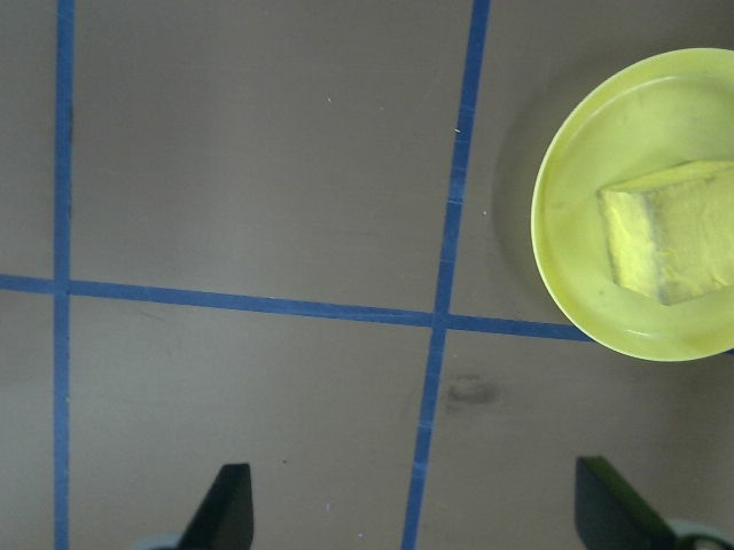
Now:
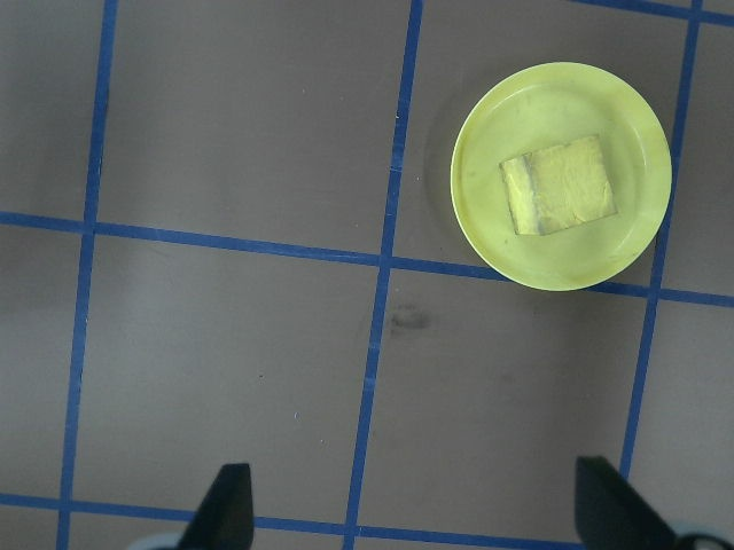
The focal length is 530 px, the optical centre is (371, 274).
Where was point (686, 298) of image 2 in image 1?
out of view
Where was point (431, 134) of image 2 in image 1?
[503, 153]
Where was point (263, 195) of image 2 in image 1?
[280, 240]
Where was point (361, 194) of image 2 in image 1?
[409, 235]
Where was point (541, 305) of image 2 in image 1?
[644, 371]
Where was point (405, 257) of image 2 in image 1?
[466, 315]
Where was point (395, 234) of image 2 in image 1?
[453, 286]
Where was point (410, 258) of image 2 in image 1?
[472, 316]
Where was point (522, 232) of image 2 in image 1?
[627, 285]
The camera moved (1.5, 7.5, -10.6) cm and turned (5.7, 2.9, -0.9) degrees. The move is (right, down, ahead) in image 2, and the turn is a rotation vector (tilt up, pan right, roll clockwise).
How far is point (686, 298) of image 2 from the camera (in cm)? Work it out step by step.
Match in image 1: out of view, so can't triangulate
Estimated depth ≈ 46.4 cm
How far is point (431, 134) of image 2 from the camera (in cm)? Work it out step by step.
Match in image 1: (503, 153)
Lens distortion: small
With the camera's turn undone = (503, 153) rotated by (-5.7, -2.9, 0.9) degrees = (474, 210)
Parallax in y = 210 - 134 = 76 px
Pixels from centre = 210 - 274 = -64 px
Depth = (focal length * move down - pixels from centre * move ahead) / parallax = (530 * 7.5 - (-64) * (-10.6)) / 76 = (3975 - 678.4) / 76 = 3296.6 / 76 = 43.4 cm
